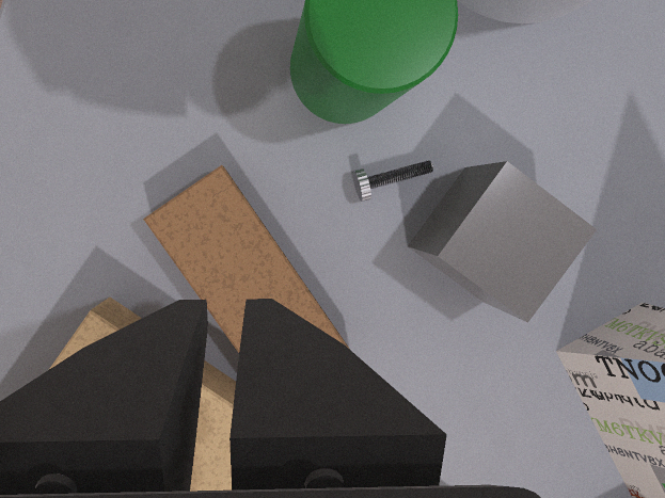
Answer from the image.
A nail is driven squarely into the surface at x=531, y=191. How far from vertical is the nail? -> Around 0°
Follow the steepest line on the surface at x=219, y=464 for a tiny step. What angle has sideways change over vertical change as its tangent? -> Around 90°
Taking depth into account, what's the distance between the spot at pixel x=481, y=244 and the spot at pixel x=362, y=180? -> Around 4.8 cm
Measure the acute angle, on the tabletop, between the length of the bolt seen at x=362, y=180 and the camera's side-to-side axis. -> Around 15°
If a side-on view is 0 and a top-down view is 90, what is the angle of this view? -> Around 81°
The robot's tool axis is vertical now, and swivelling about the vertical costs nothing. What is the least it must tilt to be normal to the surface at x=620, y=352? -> Around 90°
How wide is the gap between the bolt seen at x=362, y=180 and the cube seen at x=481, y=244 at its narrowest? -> Around 1.1 cm
